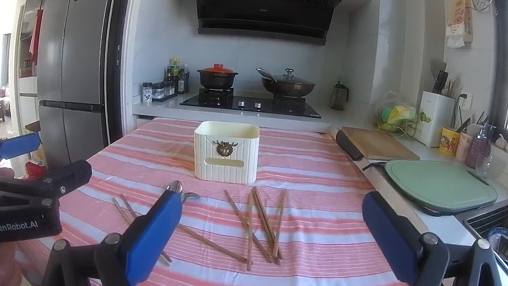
Looking at the cream utensil holder at pixel <225, 147>, how wide is it?
1. 6.2 inches
2. 9.7 inches
3. 2.5 inches
4. 3.9 inches
1
Okay, the green board at pixel <440, 186> versus the wooden board at pixel <376, 144>: which one's closer to the camera?
1. the wooden board
2. the green board
2
